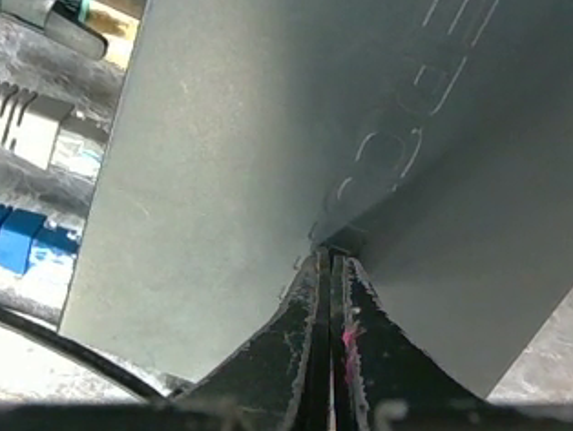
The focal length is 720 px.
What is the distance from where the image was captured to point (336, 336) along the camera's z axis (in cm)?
10.4

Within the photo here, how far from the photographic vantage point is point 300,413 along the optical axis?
0.075 m

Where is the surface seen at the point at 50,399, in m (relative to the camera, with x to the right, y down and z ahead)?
(-0.072, 0.056, 0.228)

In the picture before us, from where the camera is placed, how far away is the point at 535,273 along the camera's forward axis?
145mm

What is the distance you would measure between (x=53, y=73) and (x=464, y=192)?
95 millimetres

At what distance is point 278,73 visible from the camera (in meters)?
0.129

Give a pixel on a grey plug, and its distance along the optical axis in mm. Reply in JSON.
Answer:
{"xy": [8, 114], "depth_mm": 152}

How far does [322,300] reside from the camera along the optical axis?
0.394 feet

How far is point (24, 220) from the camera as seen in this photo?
172 millimetres

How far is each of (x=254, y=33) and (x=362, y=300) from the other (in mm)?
50

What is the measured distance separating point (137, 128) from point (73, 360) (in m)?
0.101

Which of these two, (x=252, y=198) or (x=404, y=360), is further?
(x=252, y=198)

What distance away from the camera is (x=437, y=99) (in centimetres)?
12.7

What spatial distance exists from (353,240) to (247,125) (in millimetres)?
33

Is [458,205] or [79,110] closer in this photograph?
[458,205]

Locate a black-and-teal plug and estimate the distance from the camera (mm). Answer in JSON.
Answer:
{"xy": [53, 8], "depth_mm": 136}

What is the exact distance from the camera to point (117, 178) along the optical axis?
14.7 centimetres

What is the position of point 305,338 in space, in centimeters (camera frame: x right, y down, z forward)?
(0.3, 1.7, 10.2)

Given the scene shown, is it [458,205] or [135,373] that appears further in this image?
[135,373]
